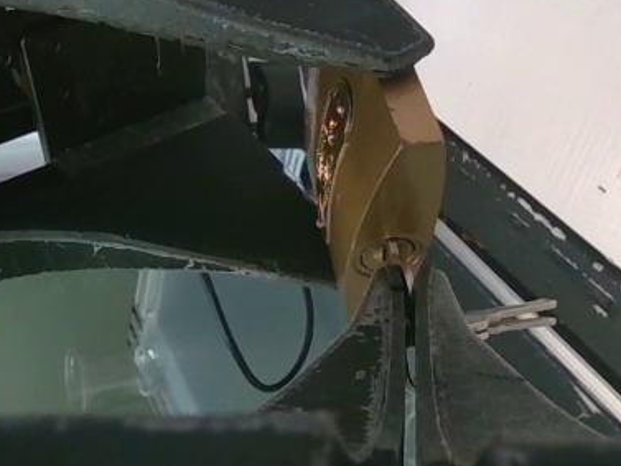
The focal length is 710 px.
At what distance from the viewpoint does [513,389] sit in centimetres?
8.3

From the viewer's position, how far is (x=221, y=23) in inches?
5.08

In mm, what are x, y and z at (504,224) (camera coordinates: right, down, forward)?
(111, -5, 394)

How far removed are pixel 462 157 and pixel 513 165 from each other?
0.042 metres

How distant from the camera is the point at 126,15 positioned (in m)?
0.131

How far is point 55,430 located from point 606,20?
13.67 inches

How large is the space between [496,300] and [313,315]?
0.209 metres

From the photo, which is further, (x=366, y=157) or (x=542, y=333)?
(x=542, y=333)

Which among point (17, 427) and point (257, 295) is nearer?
point (17, 427)

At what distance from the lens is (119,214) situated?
0.192m

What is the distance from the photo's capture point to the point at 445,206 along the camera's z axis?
437 mm

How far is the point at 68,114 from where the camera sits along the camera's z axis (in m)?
0.196

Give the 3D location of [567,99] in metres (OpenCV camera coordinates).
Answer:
(0.133, -0.069, 0.349)

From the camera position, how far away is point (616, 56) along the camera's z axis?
0.322 meters

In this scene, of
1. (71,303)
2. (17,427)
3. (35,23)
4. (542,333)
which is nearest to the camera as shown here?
(17,427)

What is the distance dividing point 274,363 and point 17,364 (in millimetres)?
429

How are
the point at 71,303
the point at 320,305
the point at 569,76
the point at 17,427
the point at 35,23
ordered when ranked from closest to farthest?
1. the point at 17,427
2. the point at 35,23
3. the point at 569,76
4. the point at 320,305
5. the point at 71,303

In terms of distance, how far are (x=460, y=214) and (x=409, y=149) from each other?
0.308m

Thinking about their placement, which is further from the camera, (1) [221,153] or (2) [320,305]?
(2) [320,305]

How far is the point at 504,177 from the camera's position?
1.290 ft

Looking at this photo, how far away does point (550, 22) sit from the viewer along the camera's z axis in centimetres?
35.6

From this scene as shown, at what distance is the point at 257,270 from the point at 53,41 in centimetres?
7.4

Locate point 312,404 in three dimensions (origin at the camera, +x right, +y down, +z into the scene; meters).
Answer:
(0.001, 0.019, 0.081)
